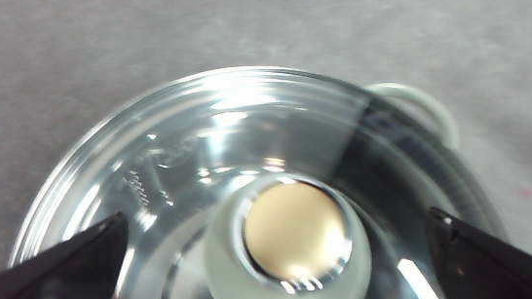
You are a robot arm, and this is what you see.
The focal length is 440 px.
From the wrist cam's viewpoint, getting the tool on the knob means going down.
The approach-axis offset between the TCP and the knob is 2.2cm.
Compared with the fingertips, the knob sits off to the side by 0.4cm right.
